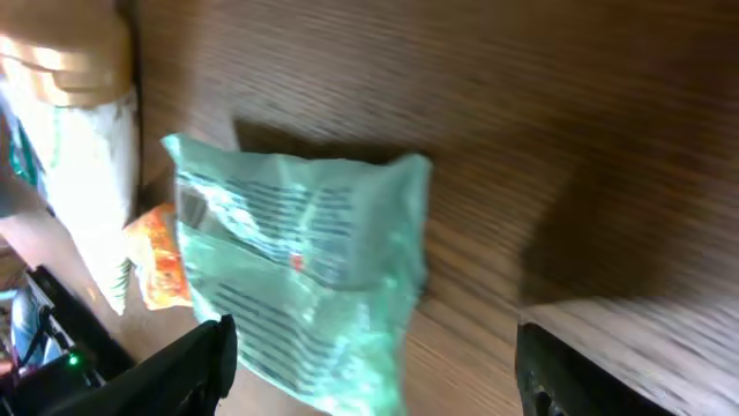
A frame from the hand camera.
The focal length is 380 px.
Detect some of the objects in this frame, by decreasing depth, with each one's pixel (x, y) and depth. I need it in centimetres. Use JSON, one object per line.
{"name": "orange plastic packet", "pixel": [151, 243], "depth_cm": 17.9}
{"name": "light green plastic packet", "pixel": [319, 266], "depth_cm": 11.5}

